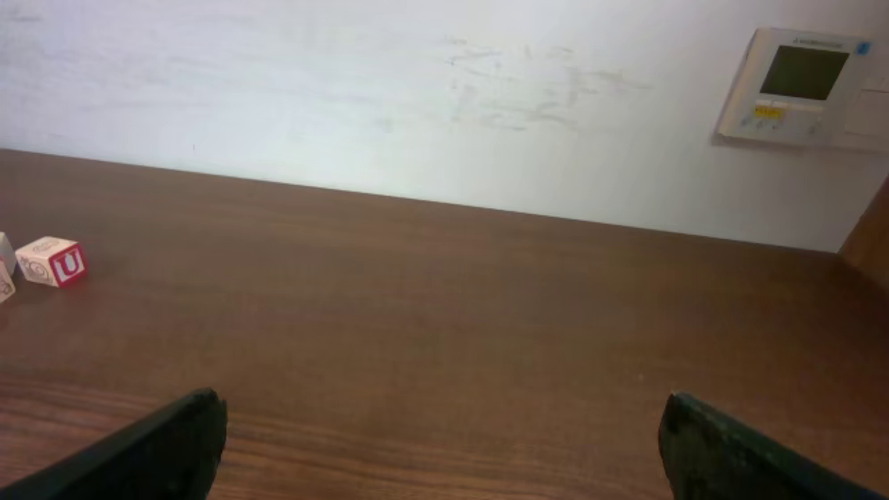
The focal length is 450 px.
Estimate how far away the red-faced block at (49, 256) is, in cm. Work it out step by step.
Physical size ≈ 4.6 cm
Edges: (41, 238), (64, 287)
Size in the image = √((64 − 41)² + (287 − 238)²) = 54 px
Distance from the camera = focal length × physical size ÷ size in the image = 450 × 4.6 ÷ 54 = 38.3 cm
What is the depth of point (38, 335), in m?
0.33
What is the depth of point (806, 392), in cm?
37.6
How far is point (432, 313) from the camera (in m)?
0.41
